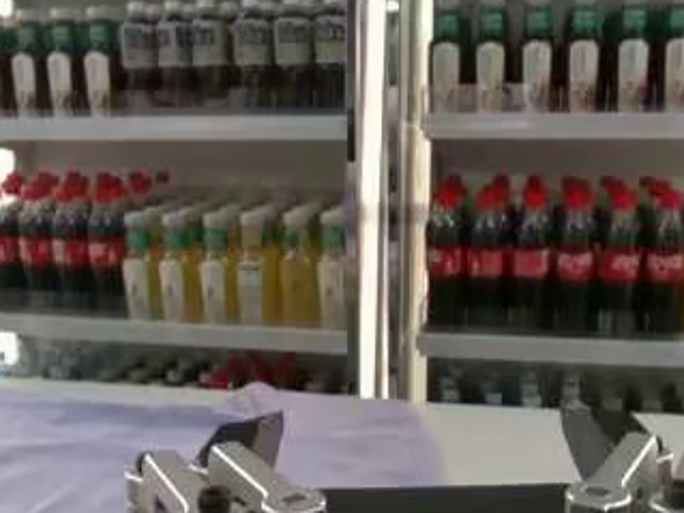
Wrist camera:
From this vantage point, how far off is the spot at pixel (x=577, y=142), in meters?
approx. 1.371 meters

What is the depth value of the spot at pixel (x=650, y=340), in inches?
approx. 42.1 inches

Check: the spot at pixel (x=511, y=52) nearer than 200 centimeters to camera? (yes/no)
yes

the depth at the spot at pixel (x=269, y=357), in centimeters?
approx. 139.8 centimeters

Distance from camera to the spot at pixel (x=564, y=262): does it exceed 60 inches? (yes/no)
no

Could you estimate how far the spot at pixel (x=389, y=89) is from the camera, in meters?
approx. 1.073 meters

